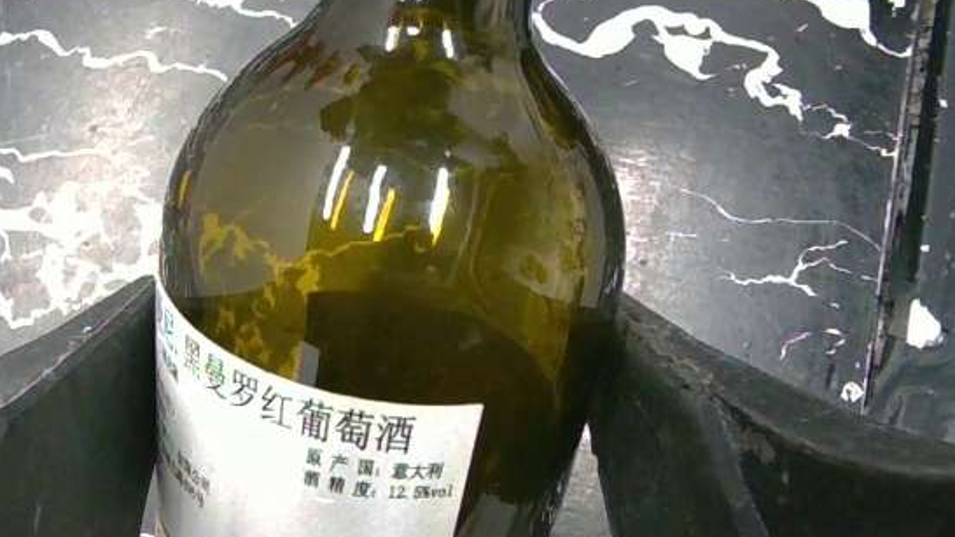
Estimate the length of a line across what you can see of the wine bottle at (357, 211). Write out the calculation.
Real size ≈ 6.7 cm
Opposite edges: (165, 211), (622, 213)
Size in the image = √((622 - 165)² + (213 - 211)²) = 457 px
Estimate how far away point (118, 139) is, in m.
0.27
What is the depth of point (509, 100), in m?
0.10
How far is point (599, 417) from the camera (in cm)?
13.5
